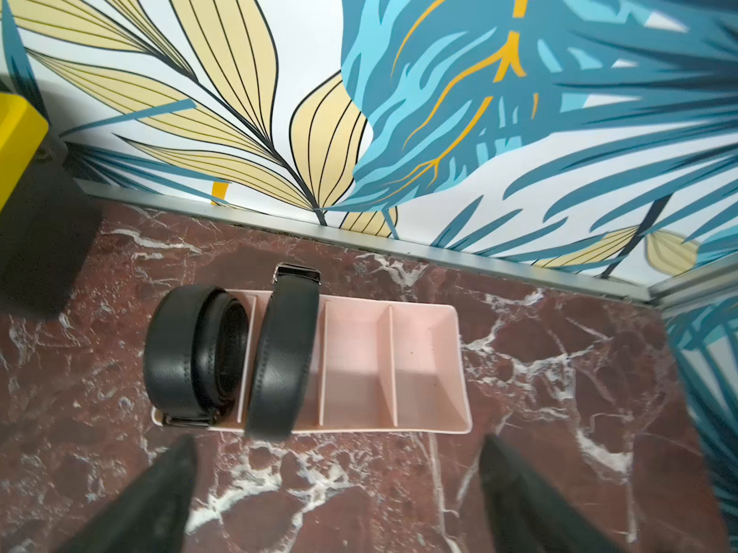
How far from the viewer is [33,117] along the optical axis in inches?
9.95

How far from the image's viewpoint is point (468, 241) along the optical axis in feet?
1.56

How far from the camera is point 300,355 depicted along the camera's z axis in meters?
0.21

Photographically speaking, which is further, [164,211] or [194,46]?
[164,211]

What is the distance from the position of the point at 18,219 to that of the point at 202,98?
0.647ft

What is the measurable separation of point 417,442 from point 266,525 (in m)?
0.17

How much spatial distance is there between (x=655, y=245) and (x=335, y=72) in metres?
0.46

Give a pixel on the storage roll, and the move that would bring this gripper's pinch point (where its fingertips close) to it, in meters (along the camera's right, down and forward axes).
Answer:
(357, 369), offset (-0.006, 0.052, 0.273)

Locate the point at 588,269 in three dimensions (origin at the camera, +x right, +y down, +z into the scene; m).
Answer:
(0.330, -0.011, 0.510)

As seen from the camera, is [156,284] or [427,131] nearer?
[427,131]

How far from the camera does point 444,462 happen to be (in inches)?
13.99

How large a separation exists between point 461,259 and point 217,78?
0.38 meters

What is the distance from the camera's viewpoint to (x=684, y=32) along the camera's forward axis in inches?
9.54

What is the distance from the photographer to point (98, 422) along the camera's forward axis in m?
0.30

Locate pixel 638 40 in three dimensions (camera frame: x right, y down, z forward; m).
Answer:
(0.196, -0.162, 0.248)

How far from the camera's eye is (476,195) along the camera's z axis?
396 mm

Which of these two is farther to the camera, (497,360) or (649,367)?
(649,367)

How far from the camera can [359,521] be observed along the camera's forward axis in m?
0.32
